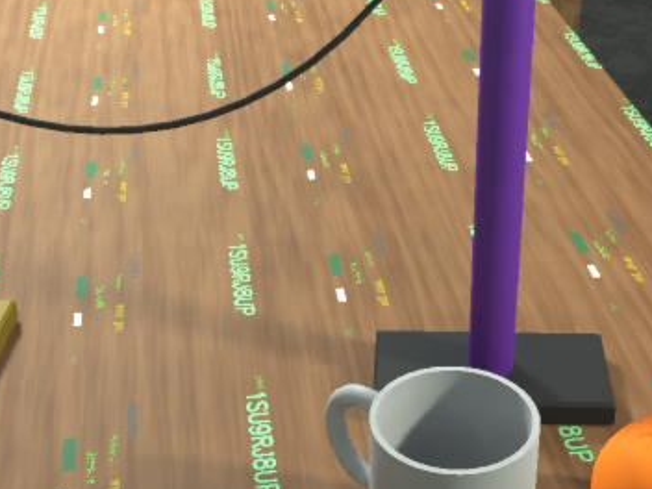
1. Give an estimate of the distance between the surface at (588, 382) and the surface at (508, 21). Use a full sentence.
The direct distance between the surface at (588, 382) and the surface at (508, 21) works out to 20.5 cm.
2. Give an estimate of the distance between the surface at (515, 204) and the surface at (608, 452). Use a full sentence.
The direct distance between the surface at (515, 204) and the surface at (608, 452) works out to 12.9 cm.
3. Give an estimate of the distance between the surface at (4, 162) and the surface at (614, 275). Use a full sentence.
The direct distance between the surface at (4, 162) and the surface at (614, 275) works out to 45.1 cm.
